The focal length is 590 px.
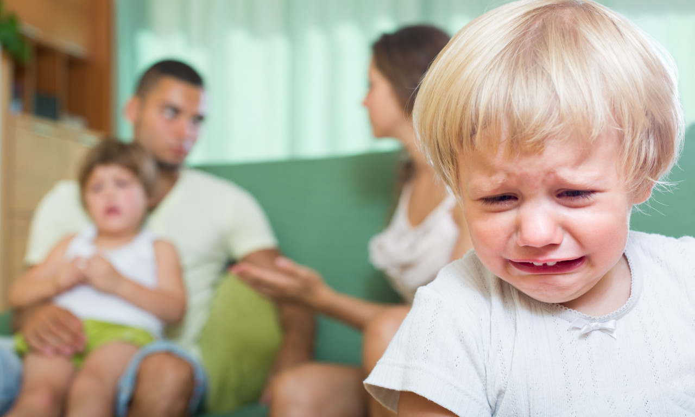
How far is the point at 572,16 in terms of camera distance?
20.9 inches

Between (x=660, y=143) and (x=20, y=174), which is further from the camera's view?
(x=20, y=174)

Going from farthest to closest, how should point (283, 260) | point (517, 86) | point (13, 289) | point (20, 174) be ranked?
point (20, 174) > point (13, 289) > point (283, 260) > point (517, 86)

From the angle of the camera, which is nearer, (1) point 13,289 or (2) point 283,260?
(2) point 283,260

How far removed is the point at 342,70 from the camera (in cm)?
327

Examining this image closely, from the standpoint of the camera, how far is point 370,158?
1.55 meters

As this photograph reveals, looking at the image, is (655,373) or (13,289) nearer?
(655,373)

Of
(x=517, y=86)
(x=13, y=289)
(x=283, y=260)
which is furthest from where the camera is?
(x=13, y=289)

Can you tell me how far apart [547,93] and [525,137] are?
42 millimetres

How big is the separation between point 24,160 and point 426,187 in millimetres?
2583

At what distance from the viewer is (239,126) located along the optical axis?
3.43m

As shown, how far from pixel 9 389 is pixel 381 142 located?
221 cm

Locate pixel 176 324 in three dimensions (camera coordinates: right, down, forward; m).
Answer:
(-0.42, 0.28, 1.45)

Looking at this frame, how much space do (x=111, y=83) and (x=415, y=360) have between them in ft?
12.5

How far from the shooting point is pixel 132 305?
1335 millimetres

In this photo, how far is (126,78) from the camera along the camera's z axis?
11.6 ft

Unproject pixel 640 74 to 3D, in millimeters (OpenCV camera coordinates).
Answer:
(252, -115, 510)

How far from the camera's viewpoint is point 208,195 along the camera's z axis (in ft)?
5.31

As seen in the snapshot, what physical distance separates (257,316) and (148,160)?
19.2 inches

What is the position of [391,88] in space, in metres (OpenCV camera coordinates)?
(0.10, -0.26, 1.29)

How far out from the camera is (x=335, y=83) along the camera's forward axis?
3287 mm

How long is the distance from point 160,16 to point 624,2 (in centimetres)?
264

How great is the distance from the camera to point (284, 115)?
11.2 ft
